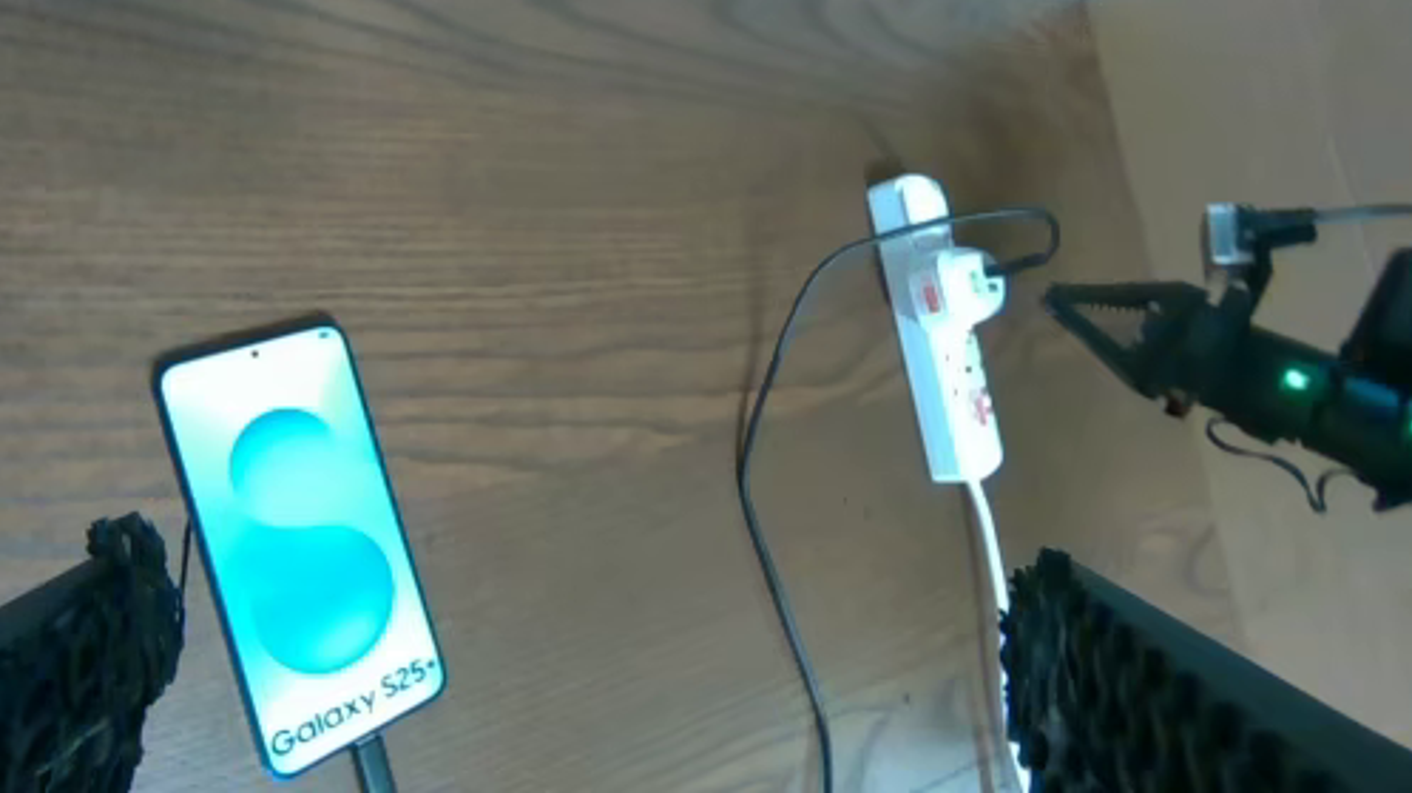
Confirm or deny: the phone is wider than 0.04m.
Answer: Yes
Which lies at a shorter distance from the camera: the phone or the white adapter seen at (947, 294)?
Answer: In the depth comparison of the phone and the white adapter seen at (947, 294), the closer one is the phone.
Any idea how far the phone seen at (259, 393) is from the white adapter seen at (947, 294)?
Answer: Straight-line distance, the phone seen at (259, 393) to the white adapter seen at (947, 294): 0.412m.
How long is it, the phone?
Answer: The longest visible dimension of the phone is 0.158m.
